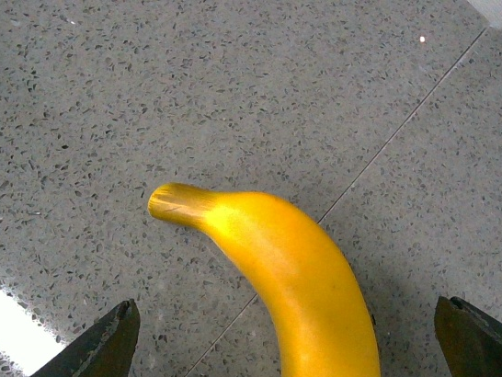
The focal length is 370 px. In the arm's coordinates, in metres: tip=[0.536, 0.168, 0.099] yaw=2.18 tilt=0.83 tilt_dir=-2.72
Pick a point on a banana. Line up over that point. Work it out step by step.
Banana: pixel (303, 279)
Spot straight below the gripper: (235, 316)
Error right in the image ~ 0.019 m
Error up in the image ~ 0.012 m
Image right, in the arm's axes = (cos(yaw), sin(yaw)) = (cos(2.18), sin(2.18)) = (-0.572, 0.820)
Image up, in the arm's axes = (-sin(yaw), cos(yaw)) = (-0.820, -0.572)
Move = error right * image right + error up * image up = 0.019 * (-0.572, 0.820) + 0.012 * (-0.820, -0.572) = (-0.021, 0.009) m
New position = tip + move = (0.536, 0.168) + (-0.021, 0.009) = (0.515, 0.177) m
Length of the move = sqrt((-0.021)**2 + 0.009**2) = 0.023 m
Lined up to begin with (within 0.02 m)? 0.023 >= 0.02, so no
